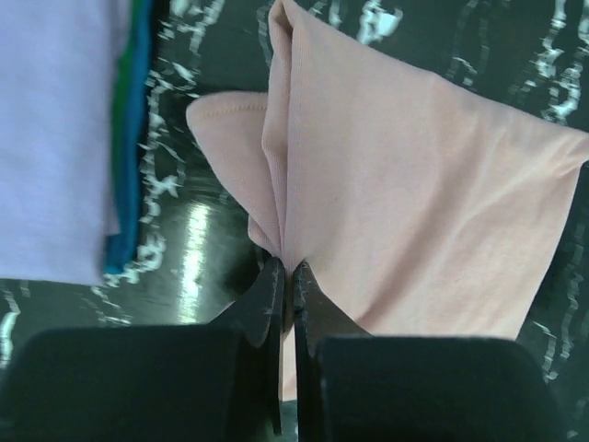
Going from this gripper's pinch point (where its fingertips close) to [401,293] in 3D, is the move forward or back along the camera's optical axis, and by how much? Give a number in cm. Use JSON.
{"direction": "forward", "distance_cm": 5.8}

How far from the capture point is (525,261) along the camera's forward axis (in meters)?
0.24

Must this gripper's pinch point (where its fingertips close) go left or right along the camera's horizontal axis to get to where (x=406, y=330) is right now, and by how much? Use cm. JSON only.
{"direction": "right", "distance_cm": 7.0}

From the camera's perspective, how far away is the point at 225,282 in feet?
0.87

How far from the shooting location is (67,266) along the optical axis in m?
0.21

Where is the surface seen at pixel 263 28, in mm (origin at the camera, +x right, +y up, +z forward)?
(-21, 128, 232)

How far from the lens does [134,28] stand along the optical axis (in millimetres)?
214

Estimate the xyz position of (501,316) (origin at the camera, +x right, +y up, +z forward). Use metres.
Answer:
(0.142, -0.064, 0.246)

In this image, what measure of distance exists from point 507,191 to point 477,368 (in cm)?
22.0

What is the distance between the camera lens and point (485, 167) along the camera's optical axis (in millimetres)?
208

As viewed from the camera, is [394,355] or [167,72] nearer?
[394,355]

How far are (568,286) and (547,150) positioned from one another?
0.12 m

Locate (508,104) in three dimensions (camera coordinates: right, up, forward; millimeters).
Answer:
(148, 83, 247)

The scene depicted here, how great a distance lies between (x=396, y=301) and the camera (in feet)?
0.68

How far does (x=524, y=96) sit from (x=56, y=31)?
0.953 feet

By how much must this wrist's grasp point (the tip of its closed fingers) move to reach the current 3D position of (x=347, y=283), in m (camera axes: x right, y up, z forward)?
(0.029, -0.012, 0.041)

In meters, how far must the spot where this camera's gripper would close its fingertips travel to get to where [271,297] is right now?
0.05

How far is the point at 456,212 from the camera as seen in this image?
207 mm

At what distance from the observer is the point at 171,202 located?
25.2 centimetres

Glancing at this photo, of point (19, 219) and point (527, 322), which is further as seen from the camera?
point (527, 322)

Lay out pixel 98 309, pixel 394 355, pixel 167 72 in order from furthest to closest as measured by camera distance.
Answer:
pixel 98 309 > pixel 167 72 > pixel 394 355

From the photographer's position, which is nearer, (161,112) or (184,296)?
(161,112)

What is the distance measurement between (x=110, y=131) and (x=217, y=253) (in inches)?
4.15

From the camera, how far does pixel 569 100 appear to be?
248mm

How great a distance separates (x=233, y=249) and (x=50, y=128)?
0.432 ft

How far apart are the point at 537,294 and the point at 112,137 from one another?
12.74 inches

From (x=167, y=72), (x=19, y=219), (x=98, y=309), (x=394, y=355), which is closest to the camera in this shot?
(x=394, y=355)
